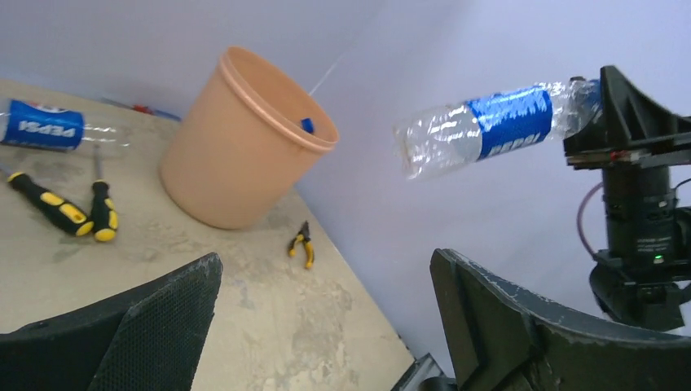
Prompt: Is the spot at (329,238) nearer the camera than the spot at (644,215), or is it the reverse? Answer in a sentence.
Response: Depth-wise, of the spot at (329,238) and the spot at (644,215), the nearer is the spot at (644,215).

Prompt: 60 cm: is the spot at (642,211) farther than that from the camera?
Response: no

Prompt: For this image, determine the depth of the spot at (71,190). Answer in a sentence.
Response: The spot at (71,190) appears at a camera distance of 47.0 cm.

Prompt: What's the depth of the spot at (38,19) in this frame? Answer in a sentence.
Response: From the viewpoint of this photo, the spot at (38,19) is 51.3 cm away.

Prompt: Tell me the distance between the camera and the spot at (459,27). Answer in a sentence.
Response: The spot at (459,27) appears at a camera distance of 79.9 cm.

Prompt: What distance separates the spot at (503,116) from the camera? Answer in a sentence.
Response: Seen from the camera, the spot at (503,116) lies at a depth of 32.9 cm.

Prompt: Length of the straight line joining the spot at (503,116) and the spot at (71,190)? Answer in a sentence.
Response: The 3D distance between the spot at (503,116) and the spot at (71,190) comes to 54.4 cm.

